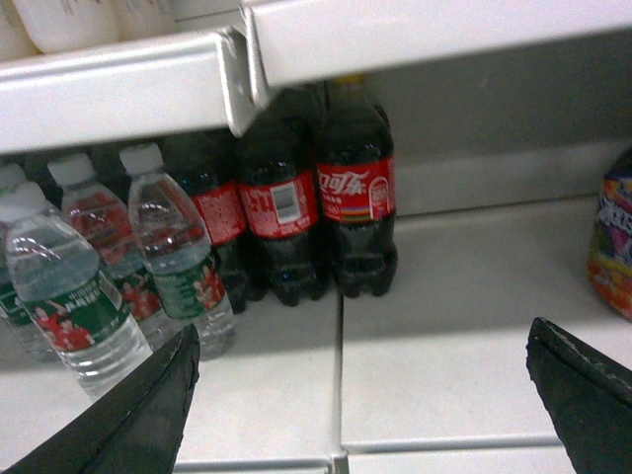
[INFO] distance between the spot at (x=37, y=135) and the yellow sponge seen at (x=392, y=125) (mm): can't see any yellow sponge
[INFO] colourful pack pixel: (x=612, y=238)
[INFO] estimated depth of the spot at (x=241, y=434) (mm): 337
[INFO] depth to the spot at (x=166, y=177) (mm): 344
